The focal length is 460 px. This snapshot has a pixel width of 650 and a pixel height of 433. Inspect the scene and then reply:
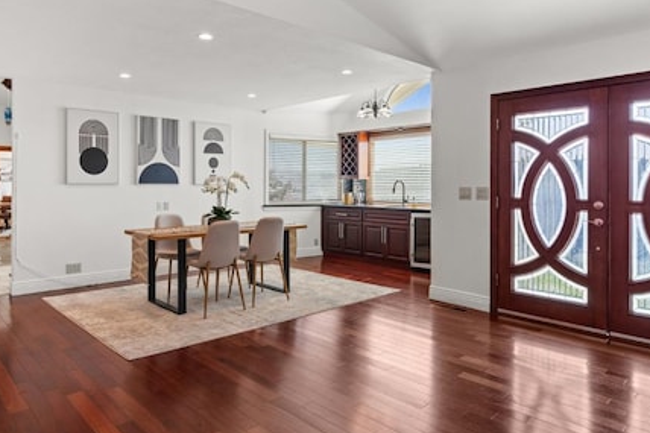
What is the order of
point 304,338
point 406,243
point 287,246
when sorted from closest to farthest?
point 304,338, point 287,246, point 406,243

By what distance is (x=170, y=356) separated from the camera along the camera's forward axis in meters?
3.37

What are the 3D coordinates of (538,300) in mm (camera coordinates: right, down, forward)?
(1901, 733, 4247)

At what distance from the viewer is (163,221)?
532 centimetres

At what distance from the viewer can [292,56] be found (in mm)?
4321

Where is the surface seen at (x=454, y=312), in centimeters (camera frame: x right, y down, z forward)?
(126, 92, 460)

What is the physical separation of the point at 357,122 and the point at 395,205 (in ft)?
5.61

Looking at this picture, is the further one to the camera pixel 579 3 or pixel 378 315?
pixel 378 315

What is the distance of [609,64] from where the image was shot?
12.1 ft

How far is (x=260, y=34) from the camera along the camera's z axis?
364 cm

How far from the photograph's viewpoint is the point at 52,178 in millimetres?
5346

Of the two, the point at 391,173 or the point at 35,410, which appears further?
the point at 391,173

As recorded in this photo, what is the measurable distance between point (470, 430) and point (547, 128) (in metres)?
2.79

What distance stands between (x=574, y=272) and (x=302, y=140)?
17.1 ft

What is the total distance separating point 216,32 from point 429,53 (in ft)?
6.60

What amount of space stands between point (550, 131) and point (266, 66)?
109 inches

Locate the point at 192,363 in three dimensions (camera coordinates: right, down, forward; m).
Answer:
(-0.93, 1.01, 3.23)

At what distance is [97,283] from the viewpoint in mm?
5690

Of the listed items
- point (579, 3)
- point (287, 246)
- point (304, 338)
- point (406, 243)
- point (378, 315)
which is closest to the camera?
point (579, 3)

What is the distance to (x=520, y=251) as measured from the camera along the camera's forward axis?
4338 millimetres

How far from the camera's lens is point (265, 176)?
7657 mm

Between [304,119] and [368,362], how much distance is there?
5634mm
